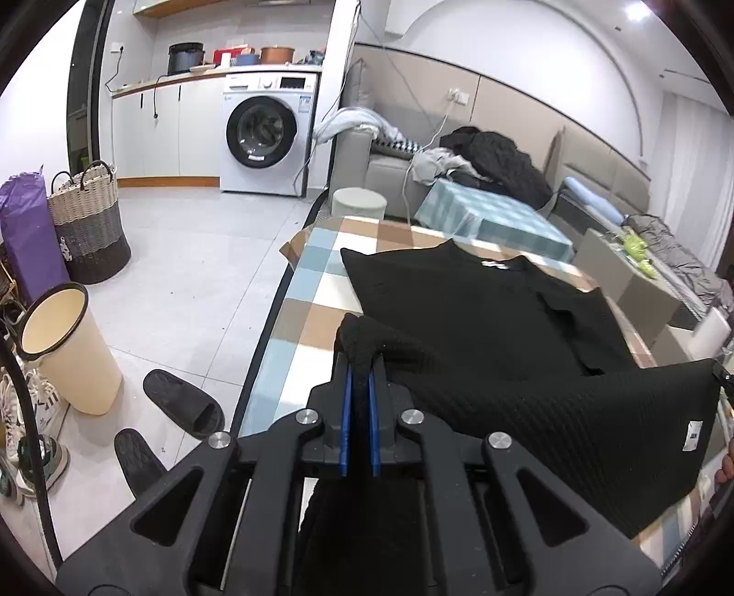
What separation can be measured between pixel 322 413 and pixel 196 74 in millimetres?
2877

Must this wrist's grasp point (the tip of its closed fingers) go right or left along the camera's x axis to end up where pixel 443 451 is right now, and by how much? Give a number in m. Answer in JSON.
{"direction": "right", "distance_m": 0.023}

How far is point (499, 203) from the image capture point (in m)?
1.455

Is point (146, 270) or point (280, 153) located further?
point (280, 153)

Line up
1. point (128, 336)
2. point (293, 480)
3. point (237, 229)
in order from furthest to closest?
1. point (237, 229)
2. point (128, 336)
3. point (293, 480)

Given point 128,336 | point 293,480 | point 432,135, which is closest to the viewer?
point 293,480

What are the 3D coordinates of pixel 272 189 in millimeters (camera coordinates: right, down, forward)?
(-674, -814, 2114)

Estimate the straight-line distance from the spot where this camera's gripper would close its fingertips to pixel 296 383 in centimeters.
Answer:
16.0

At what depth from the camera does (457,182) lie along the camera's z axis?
1.621 metres

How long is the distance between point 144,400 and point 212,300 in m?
0.534

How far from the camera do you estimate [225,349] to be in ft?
3.024

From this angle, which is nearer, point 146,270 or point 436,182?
point 146,270

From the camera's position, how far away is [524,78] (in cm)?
191.1

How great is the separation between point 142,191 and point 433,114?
2.881 m

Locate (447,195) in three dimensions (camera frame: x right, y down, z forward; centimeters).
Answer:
(50.7, -53.0, 146.1)

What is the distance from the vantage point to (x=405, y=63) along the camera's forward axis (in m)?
1.963

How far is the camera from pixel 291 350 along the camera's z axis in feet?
0.987

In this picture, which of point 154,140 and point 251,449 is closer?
point 251,449

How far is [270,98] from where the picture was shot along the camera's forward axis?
66.39 inches

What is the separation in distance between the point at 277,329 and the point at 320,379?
84 mm

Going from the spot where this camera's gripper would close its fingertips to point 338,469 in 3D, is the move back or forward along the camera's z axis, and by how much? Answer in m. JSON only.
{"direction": "back", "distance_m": 0.064}

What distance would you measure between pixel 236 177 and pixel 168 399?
6.277 feet

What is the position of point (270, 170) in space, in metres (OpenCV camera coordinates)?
(-0.678, -0.950, 2.036)

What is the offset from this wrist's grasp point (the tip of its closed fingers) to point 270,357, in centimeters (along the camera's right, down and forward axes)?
(-9.1, 3.6, 15.8)

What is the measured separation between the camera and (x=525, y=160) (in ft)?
5.442

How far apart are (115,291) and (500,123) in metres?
3.397

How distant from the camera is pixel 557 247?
1.174 metres
